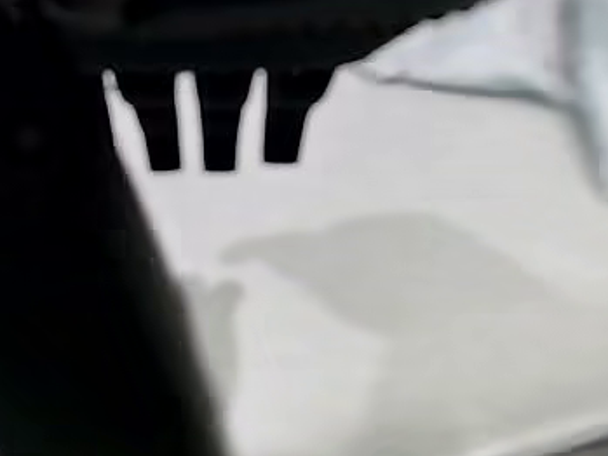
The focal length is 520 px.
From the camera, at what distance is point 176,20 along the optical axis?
2.54 inches

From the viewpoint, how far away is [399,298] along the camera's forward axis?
29.4cm

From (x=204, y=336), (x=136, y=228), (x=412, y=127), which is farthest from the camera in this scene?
(x=412, y=127)

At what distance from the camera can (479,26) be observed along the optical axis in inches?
15.47

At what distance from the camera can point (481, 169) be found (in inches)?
12.87

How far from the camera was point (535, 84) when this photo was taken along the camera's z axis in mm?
362

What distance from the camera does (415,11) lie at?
0.236ft

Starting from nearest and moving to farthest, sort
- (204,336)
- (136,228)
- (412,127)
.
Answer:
(136,228) → (204,336) → (412,127)

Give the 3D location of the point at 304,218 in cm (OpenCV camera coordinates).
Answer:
(-0.1, -0.6, 31.4)

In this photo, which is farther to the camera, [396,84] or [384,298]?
[396,84]

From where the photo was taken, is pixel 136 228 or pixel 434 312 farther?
pixel 434 312

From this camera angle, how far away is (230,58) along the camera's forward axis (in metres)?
0.073

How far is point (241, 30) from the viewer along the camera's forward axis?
0.226 ft

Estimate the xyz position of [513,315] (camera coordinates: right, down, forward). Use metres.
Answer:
(0.106, 0.045, 0.303)

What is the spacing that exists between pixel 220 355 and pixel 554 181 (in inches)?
8.20

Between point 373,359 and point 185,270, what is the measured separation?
0.366ft

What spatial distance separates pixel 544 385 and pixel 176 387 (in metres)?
0.265

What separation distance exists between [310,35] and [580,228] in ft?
0.919

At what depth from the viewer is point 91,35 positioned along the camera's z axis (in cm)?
6.2

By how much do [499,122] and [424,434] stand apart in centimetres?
18.8

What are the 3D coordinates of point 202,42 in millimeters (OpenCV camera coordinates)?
(-14, -25, 69)

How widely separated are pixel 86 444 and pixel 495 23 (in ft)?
1.296
